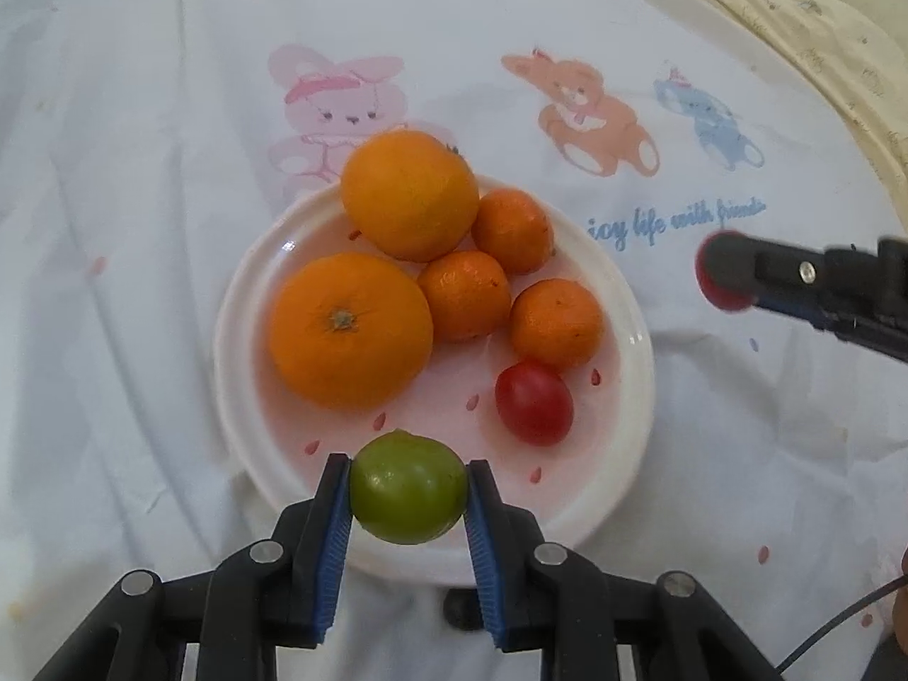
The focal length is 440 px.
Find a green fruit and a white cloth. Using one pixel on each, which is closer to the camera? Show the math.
Green fruit: pixel (405, 480), depth ≈ 10.6 cm
White cloth: pixel (75, 176), depth ≈ 18.4 cm
Compare the depths: 10.6 < 18.4
Closer: green fruit
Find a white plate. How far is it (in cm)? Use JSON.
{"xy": [574, 483], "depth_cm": 17.5}
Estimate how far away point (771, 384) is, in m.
0.210
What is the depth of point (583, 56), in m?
0.286
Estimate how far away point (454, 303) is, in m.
0.178
